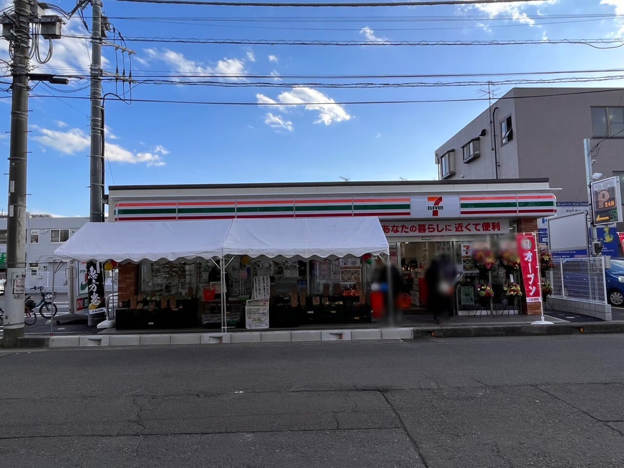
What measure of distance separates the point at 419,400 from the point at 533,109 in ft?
74.1

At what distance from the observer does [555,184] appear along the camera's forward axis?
22609 millimetres

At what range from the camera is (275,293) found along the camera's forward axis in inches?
484

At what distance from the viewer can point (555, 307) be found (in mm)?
13430

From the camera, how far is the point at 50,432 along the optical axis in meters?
4.32

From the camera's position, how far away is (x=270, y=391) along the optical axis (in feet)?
18.6

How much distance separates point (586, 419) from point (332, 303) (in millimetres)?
7580

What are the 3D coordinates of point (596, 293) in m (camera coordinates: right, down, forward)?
(7.86, 1.65, 11.58)

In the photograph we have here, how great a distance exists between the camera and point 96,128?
1241 cm

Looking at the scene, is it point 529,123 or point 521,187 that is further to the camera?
point 529,123

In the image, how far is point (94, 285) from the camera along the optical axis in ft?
39.8

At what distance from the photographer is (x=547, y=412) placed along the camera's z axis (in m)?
4.64

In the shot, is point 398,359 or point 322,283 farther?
point 322,283

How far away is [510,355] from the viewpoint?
25.2 feet

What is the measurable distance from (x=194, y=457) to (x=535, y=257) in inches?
399

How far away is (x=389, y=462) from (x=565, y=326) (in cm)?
874

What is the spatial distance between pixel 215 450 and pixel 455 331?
7.60 m

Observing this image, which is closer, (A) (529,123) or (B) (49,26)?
(B) (49,26)

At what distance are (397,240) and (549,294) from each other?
5.32m

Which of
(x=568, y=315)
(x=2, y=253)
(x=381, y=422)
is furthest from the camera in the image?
(x=2, y=253)

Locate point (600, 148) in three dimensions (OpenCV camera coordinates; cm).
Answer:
(1589, -468, 2306)

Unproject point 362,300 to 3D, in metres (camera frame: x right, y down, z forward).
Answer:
(1.43, 1.87, 11.80)

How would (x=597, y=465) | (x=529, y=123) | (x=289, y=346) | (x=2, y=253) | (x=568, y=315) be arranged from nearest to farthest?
(x=597, y=465)
(x=289, y=346)
(x=568, y=315)
(x=529, y=123)
(x=2, y=253)
